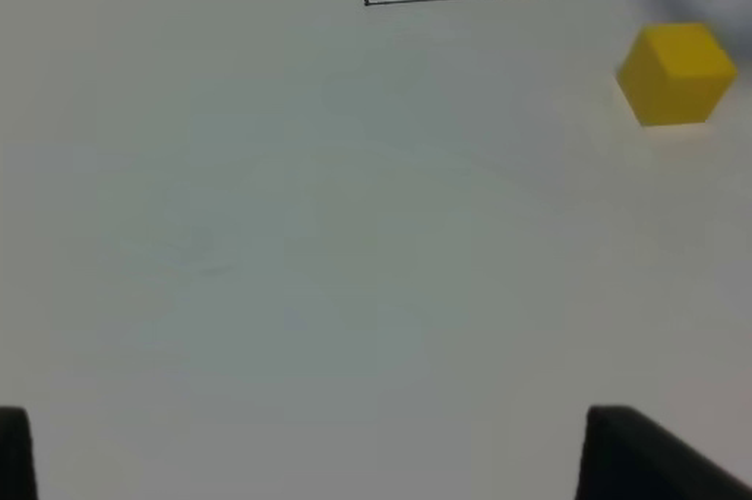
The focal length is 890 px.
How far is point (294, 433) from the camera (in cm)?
35.6
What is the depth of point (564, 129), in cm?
46.5
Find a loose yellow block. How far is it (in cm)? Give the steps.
Position in the image: (673, 75)
Opposite edges: (676, 24), (676, 123)
Apparent size = 123 - 24 = 99 px
Actual size: about 5.2 cm
Distance from the camera = focal length * actual size / apparent size = 890 * 5.2 / 99 = 46.7 cm
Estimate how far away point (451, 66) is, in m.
0.489
